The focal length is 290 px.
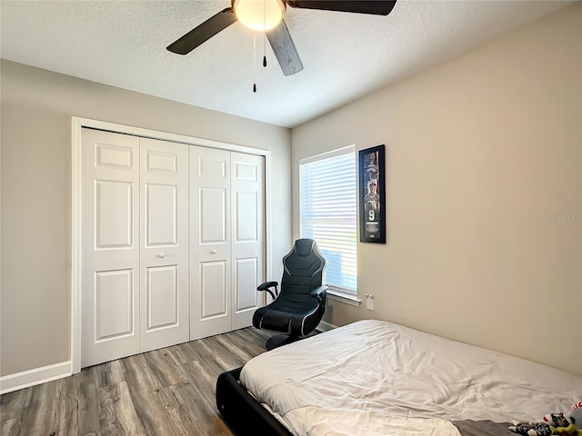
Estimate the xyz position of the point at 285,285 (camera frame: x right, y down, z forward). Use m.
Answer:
(-0.06, 0.79, 3.31)

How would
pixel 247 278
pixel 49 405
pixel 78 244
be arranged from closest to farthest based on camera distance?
pixel 49 405 < pixel 78 244 < pixel 247 278

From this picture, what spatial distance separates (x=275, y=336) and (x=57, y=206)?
242cm

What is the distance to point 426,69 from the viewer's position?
95.0 inches

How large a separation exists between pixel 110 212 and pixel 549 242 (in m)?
3.47

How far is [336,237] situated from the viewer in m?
3.33

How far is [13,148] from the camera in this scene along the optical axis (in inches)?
89.7

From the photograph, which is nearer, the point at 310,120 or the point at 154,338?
the point at 154,338

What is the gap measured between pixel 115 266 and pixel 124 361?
0.90m

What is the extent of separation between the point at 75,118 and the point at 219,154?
54.0 inches

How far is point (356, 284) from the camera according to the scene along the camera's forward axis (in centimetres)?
310

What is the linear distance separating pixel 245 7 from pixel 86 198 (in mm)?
2193

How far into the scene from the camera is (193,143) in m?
3.19

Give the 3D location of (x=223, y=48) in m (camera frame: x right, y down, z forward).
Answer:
(-0.51, -1.28, 2.15)

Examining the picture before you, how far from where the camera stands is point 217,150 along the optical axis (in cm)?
338

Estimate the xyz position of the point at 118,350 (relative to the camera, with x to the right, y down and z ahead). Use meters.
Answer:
(-1.66, 1.28, 2.75)

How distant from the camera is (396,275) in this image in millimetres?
2662

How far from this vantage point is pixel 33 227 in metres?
2.35

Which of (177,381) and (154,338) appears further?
(154,338)

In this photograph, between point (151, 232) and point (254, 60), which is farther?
point (151, 232)

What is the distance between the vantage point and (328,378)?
1591mm

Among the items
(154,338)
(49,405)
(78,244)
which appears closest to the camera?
(49,405)

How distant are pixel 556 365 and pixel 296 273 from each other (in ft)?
7.26
